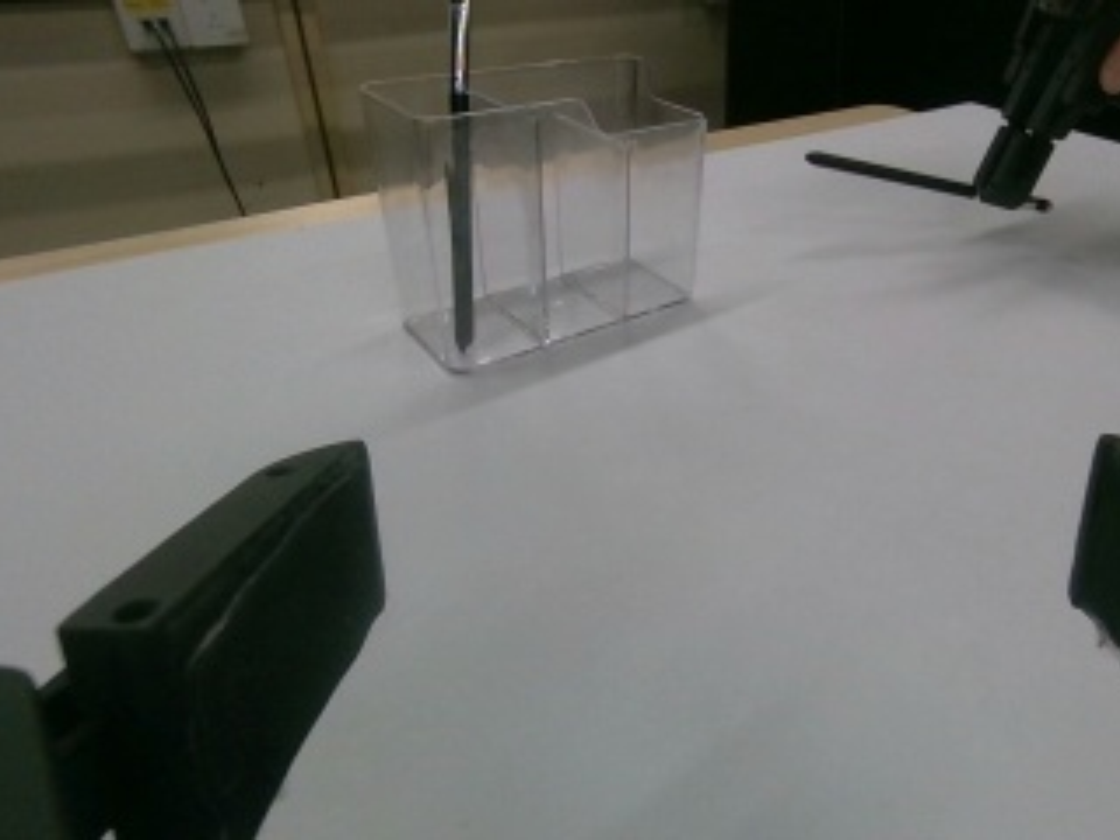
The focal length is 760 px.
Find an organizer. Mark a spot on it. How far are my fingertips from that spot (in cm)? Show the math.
Where the fingertips would meet: at (717, 469), depth ≈ 11.4 cm
Organizer: at (544, 183), depth ≈ 28.5 cm
Forward = object depth - fingertip depth = 28.5 - 11.4 = 17.1 cm
Right of the fingertips ≈ -5.0 cm
Down from the fingertips ≈ -9.6 cm
Total distance = sqrt(forward^2 + right^2 + down^2) = sqrt(17.1^2 + (-5.0)^2 + (-9.6)^2) = 20.2 cm
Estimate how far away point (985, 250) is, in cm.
42.7
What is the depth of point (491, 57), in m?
1.521
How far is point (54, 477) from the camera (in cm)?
25.2
